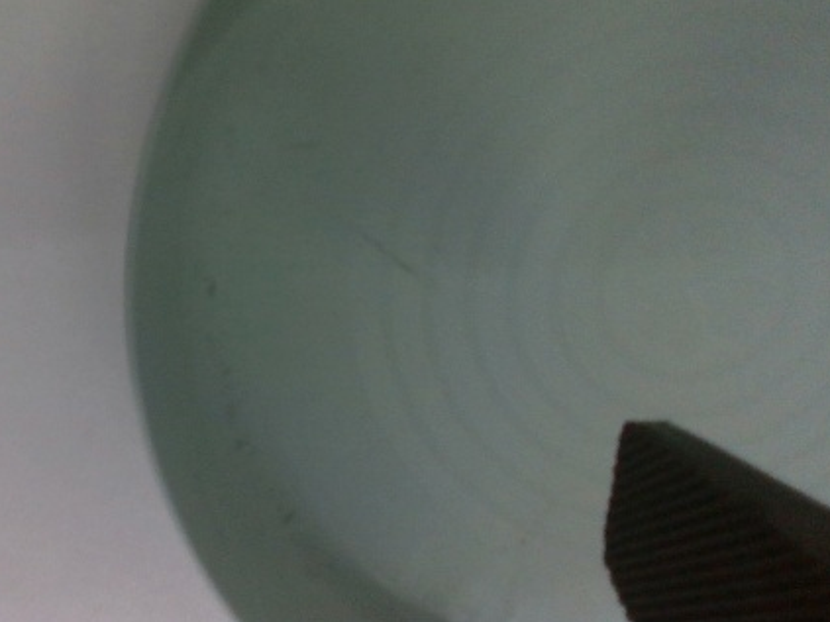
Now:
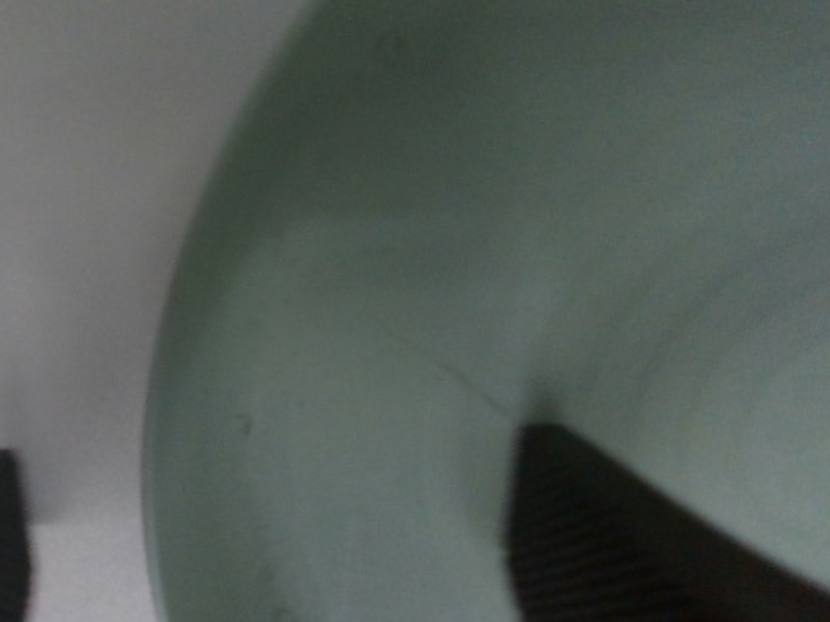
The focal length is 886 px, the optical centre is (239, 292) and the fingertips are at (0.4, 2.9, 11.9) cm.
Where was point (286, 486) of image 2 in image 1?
[245, 337]
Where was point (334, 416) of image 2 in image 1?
[282, 279]
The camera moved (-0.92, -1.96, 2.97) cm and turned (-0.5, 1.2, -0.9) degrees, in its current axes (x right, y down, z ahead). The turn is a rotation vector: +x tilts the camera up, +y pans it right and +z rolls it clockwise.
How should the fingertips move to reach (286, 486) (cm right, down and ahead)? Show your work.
In image 1: (245, 337)
Lens distortion: small
With the camera's turn undone = (245, 337) rotated by (0.5, -1.2, 0.9) degrees = (226, 329)
Shift in y = 329 - 486 = -157 px
Pixels from centre = 329 - 292 = 37 px
Depth = (focal length · move down - pixels from centre · move ahead) / shift = (886 · (-1.96) - 37 · 2.97) / (-157) = (-1736.56 - 109.89) / (-157) = -1846.45 / (-157) = 11.8 cm
Right of the camera = (x - centre x) · depth / focal length = (286 - 239) · 11.8 / 886 = 0.6 cm
Down from the camera = (y - centre y) · depth / focal length = (486 - 292) · 11.8 / 886 = 2.6 cm
From the fingertips = (right, down, depth) - fingertips = (0.6, 2.6, 11.8) - (0.4, 2.9, 11.9) = (0.2, -0.3, -0.1) cm
Would the fingertips close on that exact spot? yes
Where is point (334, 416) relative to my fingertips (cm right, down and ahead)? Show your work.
In image 1: (282, 279)
Lens distortion: small
With the camera's turn undone = (282, 279) rotated by (0.5, -1.2, 0.9) degrees = (264, 272)
Shift in y = 272 - 416 = -144 px
Pixels from centre = 272 - 292 = -20 px
Depth = (focal length · move down - pixels from centre · move ahead) / shift = (886 · (-1.96) - (-20) · 2.97) / (-144) = (-1736.56 - (-59.4)) / (-144) = -1677.16 / (-144) = 11.6 cm
Right of the camera = (x - centre x) · depth / focal length = (334 - 239) · 11.6 / 886 = 1.2 cm
Down from the camera = (y - centre y) · depth / focal length = (416 - 292) · 11.6 / 886 = 1.6 cm
From the fingertips = (right, down, depth) - fingertips = (1.2, 1.6, 11.6) - (0.4, 2.9, 11.9) = (0.8, -1.3, -0.3) cm
Would the fingertips close on that exact spot? maybe
